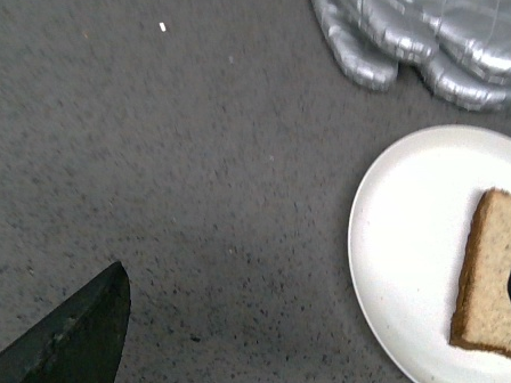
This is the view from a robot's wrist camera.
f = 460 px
Q: Please estimate how far the plate at (416, 197) lies ahead of the gripper tips along its pointing axis. Measure in meters.
A: 0.193
Q: What's the lateral misalignment of the plate at (416, 197) relative to the jaws? Measure in meters. Use signs: + is right.
A: +0.091
